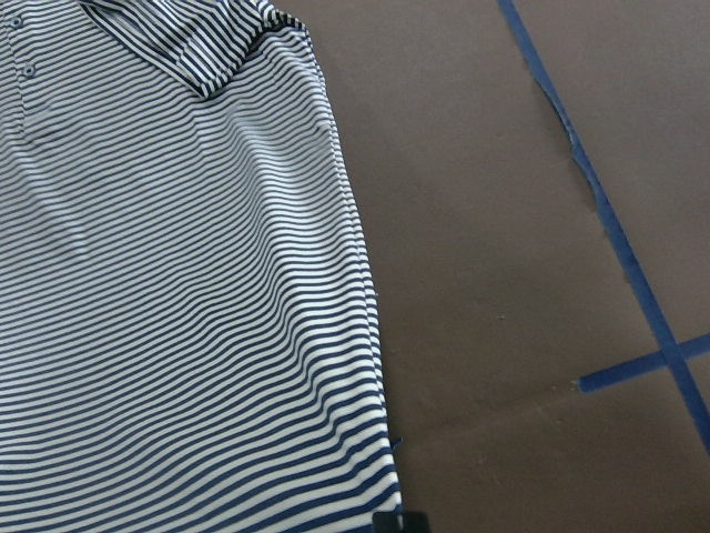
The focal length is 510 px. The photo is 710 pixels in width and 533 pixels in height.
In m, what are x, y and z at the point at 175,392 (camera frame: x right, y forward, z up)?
(-0.109, 0.309, -0.077)

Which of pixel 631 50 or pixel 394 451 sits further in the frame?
pixel 631 50

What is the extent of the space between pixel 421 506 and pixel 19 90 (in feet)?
1.418

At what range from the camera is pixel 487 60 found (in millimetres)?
374

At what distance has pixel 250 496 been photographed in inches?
10.15

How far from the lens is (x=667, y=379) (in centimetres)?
31.2

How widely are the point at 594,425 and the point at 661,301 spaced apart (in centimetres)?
8.9

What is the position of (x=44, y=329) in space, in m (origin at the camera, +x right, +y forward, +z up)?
(-0.214, 0.351, -0.044)

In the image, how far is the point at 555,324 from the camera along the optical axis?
0.330 m

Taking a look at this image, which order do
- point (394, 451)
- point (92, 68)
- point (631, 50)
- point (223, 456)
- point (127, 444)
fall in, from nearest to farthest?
point (223, 456) → point (127, 444) → point (394, 451) → point (631, 50) → point (92, 68)

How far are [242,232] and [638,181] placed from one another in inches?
10.37

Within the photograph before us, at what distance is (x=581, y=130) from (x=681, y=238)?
95 mm

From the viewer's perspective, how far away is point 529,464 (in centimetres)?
31.8

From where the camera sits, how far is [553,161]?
351mm

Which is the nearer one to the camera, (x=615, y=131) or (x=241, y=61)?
(x=615, y=131)

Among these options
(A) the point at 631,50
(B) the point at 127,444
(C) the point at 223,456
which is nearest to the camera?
(C) the point at 223,456

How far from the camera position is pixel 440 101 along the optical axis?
1.228 ft

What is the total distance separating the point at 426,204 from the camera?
0.361 m

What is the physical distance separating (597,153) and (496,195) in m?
0.072

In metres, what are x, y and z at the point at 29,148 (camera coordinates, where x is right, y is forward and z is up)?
(-0.250, 0.390, 0.089)

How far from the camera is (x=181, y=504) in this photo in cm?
27.5

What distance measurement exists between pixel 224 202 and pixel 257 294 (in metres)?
0.077

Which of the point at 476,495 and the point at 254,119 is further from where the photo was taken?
the point at 254,119
